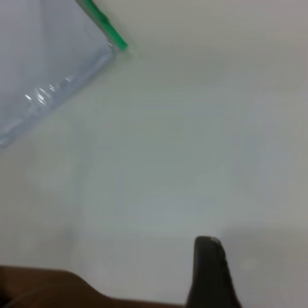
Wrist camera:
camera depth of the bag @ (x=21, y=71) = 49.0 centimeters
point (x=40, y=271) distance to camera = 44.7 centimeters
point (x=261, y=71) distance from viewpoint = 46.1 centimeters
point (x=36, y=177) observed depth = 46.7 centimeters
distance from camera to point (x=136, y=234) = 44.3 centimeters
point (x=254, y=45) range from camera = 46.7 centimeters
sensor-to-point (x=266, y=71) distance = 46.0 centimeters
